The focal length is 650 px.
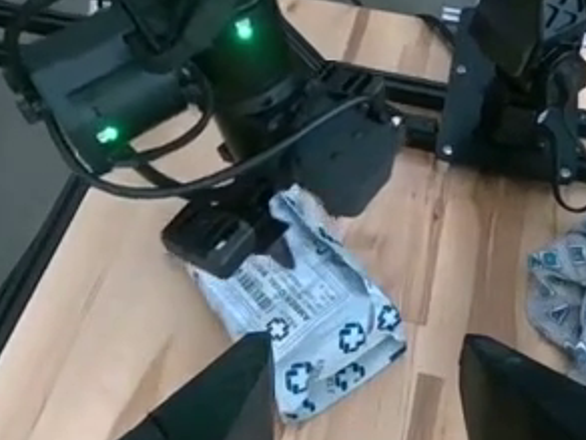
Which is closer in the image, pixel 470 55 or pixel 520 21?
pixel 520 21

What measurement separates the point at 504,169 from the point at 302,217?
8.19 inches

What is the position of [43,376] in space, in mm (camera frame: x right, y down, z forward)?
(-189, 119, 493)

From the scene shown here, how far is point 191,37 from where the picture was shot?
0.308 m

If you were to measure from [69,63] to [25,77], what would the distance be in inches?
0.85

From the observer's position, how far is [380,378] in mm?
489

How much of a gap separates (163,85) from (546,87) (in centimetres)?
35.7

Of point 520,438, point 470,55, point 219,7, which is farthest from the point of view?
point 470,55

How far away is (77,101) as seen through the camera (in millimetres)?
321

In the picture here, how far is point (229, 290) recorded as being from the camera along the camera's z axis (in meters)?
0.489

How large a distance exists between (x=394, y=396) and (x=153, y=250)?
23.5 centimetres

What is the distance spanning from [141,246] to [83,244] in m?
0.050

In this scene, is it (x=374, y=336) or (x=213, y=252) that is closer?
(x=213, y=252)

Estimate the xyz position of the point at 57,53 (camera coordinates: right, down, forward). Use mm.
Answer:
(-112, -79, 316)

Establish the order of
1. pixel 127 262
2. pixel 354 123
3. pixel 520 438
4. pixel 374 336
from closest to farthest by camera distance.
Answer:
pixel 520 438
pixel 354 123
pixel 374 336
pixel 127 262

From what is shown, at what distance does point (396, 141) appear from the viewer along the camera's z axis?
0.394 m

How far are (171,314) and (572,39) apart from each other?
0.387 metres

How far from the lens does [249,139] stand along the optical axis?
1.259ft

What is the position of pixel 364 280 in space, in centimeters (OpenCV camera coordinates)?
(5.4, 4.5, 48.6)

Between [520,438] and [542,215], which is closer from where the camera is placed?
[520,438]

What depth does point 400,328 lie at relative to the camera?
0.494 metres

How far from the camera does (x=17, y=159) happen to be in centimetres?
177.9

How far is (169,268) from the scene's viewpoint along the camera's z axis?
0.548m
